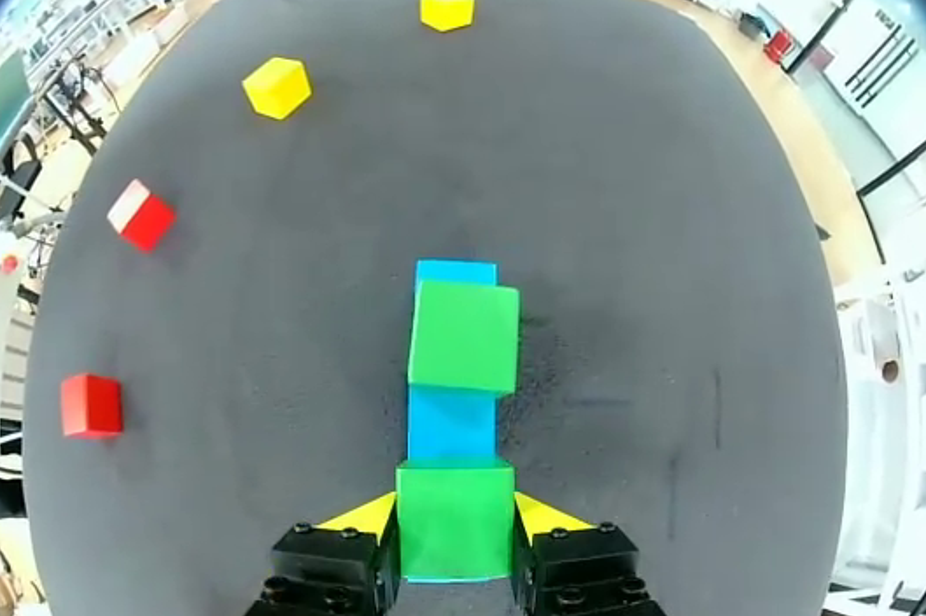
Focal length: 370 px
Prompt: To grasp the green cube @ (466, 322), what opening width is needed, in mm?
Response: That'd be about 29 millimeters.

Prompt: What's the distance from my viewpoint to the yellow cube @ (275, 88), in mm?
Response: 156 millimeters, roughly.

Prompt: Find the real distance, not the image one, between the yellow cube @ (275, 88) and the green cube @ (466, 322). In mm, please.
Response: The distance is about 204 millimeters.

